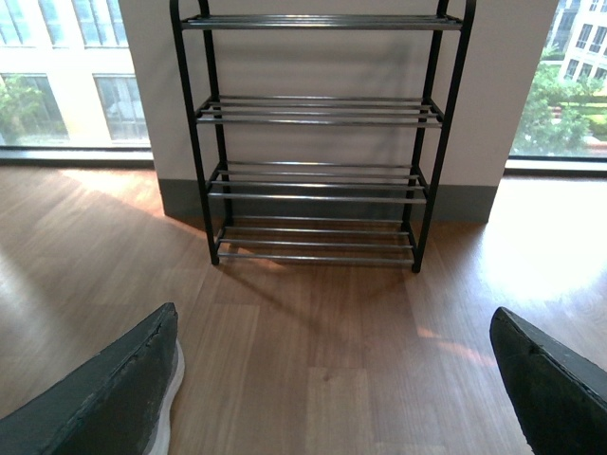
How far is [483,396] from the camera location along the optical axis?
2.087ft

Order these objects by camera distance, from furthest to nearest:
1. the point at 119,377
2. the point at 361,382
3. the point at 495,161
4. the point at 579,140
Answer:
the point at 579,140
the point at 495,161
the point at 361,382
the point at 119,377

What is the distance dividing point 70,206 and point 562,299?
53.52 inches

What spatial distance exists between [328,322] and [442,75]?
0.61m

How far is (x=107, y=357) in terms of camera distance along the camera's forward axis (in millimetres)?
75

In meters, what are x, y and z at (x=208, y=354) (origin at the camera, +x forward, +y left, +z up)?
(0.704, 0.179, -0.228)

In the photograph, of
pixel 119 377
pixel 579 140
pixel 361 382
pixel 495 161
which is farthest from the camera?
pixel 579 140

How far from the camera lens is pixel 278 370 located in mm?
677

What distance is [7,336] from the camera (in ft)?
2.43

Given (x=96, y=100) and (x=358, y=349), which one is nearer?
(x=358, y=349)

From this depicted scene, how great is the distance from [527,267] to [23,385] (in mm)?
1083

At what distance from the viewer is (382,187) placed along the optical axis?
107.6 cm

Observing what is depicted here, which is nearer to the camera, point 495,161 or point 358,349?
point 358,349

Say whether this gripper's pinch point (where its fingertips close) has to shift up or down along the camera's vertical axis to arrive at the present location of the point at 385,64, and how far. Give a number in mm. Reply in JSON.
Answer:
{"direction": "up", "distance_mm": 401}

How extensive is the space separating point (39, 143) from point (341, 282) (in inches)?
55.22

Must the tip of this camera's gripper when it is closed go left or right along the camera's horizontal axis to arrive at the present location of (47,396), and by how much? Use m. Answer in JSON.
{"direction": "left", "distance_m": 0.053}

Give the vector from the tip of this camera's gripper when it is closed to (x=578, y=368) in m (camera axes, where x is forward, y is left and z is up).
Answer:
(-0.027, -0.046, -0.004)

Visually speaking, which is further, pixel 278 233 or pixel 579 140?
pixel 579 140

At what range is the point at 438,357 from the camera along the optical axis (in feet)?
2.29

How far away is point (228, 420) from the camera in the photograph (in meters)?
0.60

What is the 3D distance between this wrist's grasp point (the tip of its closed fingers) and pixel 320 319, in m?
0.69

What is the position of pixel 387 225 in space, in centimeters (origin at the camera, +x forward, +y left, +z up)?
(108.9, -24.1, 2.1)

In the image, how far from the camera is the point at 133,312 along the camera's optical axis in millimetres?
791

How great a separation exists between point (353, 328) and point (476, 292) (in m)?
0.30

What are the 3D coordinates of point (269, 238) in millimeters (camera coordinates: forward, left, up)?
(1036, 93, -17)

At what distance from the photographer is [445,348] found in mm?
717
